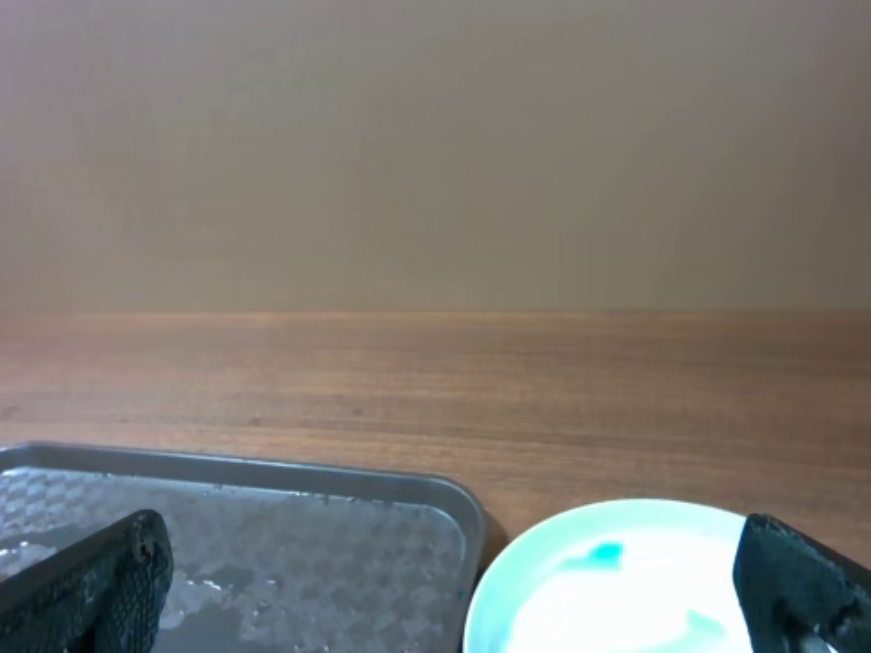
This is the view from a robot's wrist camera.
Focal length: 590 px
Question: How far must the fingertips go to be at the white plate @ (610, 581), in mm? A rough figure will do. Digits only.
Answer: 243

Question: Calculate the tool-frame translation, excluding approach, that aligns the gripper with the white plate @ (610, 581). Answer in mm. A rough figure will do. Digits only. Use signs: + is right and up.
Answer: 80, -175

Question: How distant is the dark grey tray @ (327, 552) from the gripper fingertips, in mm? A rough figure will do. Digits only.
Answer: 277

